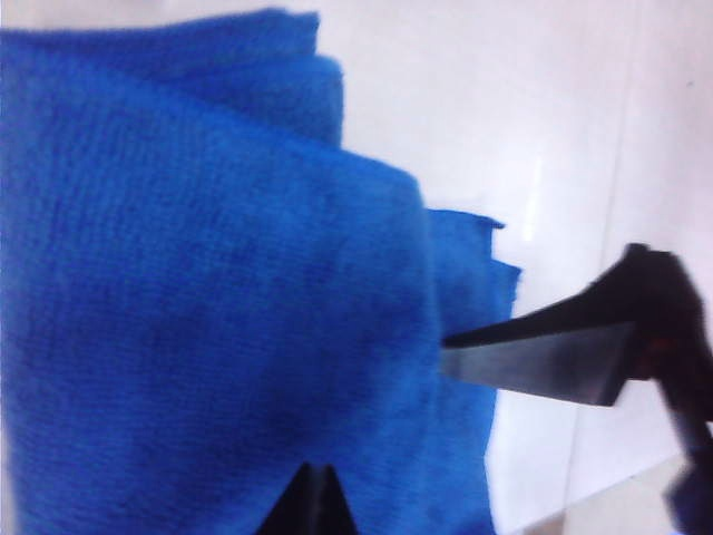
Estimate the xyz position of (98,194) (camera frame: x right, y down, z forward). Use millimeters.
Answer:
(-58, -16, 111)

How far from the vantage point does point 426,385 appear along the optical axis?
17.5 cm

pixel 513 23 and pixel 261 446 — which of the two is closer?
pixel 261 446

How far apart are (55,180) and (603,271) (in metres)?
0.298

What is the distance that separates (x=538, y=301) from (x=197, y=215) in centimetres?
20.0

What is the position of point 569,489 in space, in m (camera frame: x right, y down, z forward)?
(0.128, 0.139, 0.319)

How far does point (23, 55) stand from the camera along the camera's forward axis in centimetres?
10.4

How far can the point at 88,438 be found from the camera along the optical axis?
0.374 ft

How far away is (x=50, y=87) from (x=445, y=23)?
15.0 centimetres

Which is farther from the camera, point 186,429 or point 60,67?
point 186,429

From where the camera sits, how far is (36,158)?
0.105 metres

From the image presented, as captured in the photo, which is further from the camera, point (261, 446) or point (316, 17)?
point (316, 17)

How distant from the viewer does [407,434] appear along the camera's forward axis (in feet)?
0.562

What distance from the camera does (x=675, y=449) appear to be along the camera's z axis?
17.34 inches

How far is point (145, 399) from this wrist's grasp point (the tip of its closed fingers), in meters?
0.051

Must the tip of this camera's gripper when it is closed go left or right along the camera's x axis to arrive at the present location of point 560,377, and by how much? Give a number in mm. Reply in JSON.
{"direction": "right", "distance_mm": 77}

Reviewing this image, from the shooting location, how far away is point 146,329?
12.0 cm

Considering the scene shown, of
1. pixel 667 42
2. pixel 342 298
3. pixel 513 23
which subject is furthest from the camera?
pixel 667 42

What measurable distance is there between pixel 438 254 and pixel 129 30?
0.118m

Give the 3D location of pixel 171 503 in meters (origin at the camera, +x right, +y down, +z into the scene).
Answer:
(-0.048, 0.057, 0.124)

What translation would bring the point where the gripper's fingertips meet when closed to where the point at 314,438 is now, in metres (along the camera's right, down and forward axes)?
(-0.006, 0.012, 0.055)

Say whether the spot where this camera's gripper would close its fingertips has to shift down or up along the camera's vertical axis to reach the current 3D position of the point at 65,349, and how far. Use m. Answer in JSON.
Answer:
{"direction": "up", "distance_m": 0.020}

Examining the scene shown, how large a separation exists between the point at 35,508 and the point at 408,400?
105 millimetres

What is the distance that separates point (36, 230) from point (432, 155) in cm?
14.4

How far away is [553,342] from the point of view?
16.7cm

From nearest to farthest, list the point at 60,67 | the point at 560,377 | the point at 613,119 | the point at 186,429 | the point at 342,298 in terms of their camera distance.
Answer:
the point at 60,67 < the point at 186,429 < the point at 342,298 < the point at 560,377 < the point at 613,119

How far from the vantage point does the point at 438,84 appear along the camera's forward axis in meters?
0.204
